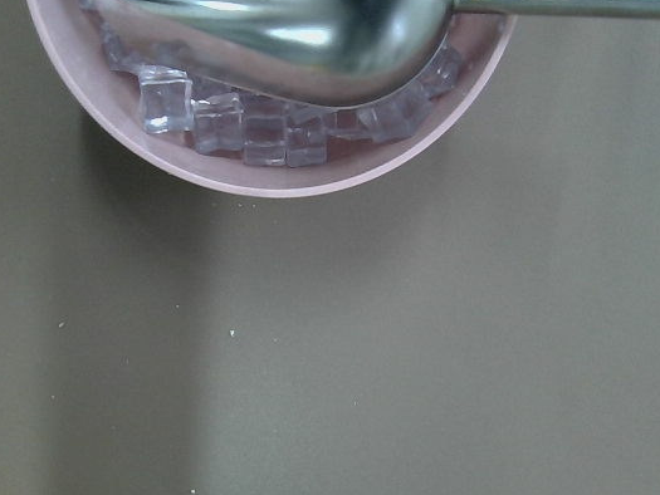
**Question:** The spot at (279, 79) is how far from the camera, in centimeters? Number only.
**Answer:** 24.3

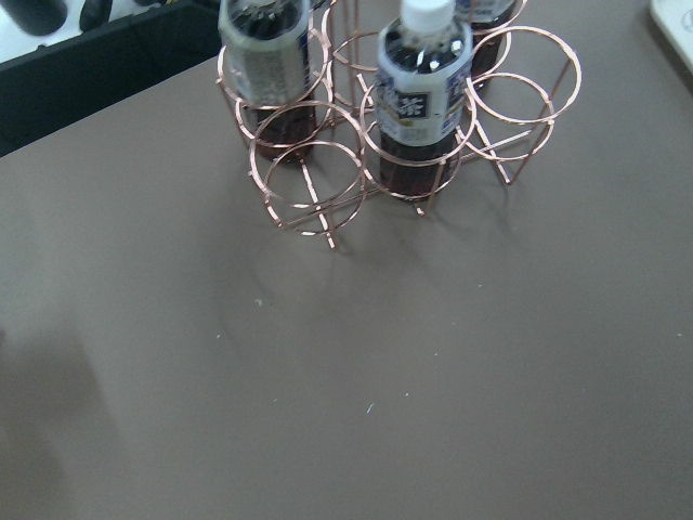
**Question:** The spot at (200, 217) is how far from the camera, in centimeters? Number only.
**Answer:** 48.5

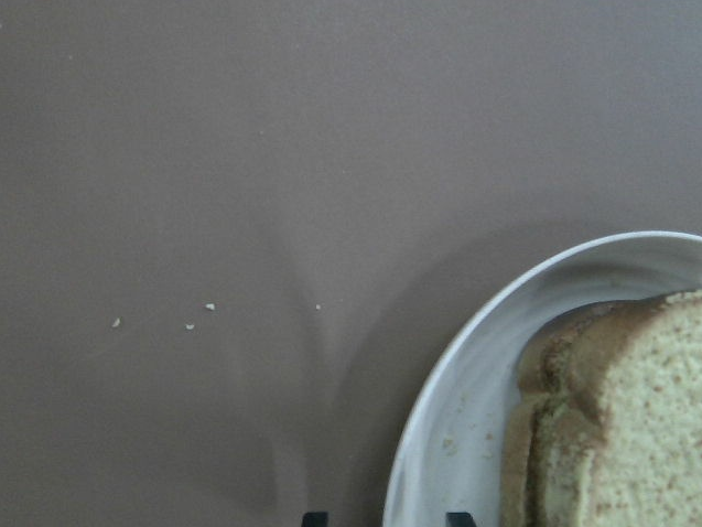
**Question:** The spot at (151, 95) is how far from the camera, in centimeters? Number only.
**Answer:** 16.6

